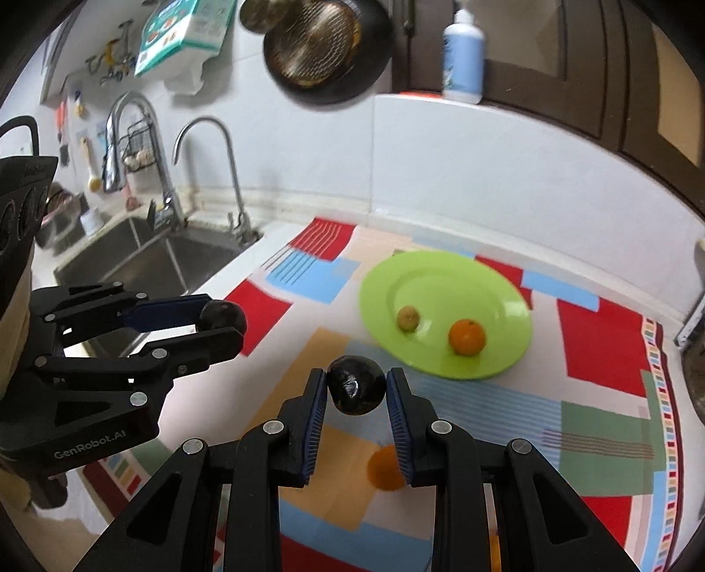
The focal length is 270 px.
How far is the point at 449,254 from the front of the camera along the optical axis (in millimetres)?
392

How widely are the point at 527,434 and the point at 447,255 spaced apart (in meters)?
0.276

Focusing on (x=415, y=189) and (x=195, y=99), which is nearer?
(x=415, y=189)

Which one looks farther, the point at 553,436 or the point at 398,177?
the point at 398,177

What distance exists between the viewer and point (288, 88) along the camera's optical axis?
345mm

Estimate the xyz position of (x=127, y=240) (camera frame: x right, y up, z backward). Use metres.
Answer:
(-0.660, 0.147, -0.587)

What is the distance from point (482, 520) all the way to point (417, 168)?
422 millimetres

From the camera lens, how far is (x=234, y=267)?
0.412 m

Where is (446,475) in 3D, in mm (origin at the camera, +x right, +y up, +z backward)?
(23, -47, -53)

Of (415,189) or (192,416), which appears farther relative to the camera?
(415,189)

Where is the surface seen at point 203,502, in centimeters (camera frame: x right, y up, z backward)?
(-3.8, -5.3, -4.4)

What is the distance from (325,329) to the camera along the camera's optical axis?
30.6cm

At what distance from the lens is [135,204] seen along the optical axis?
76.7 centimetres

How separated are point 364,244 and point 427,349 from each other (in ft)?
0.740

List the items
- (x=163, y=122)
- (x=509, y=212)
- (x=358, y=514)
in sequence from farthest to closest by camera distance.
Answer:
(x=163, y=122) > (x=509, y=212) > (x=358, y=514)

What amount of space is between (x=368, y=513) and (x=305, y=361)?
0.163 m

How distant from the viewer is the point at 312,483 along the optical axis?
17.3cm

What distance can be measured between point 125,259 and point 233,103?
0.447 meters

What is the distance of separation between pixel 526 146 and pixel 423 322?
0.288 meters

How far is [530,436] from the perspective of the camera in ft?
0.623

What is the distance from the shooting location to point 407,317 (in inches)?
11.22

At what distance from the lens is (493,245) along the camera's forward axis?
0.382 meters

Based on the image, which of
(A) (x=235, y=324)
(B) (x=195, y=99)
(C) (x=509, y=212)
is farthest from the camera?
(B) (x=195, y=99)
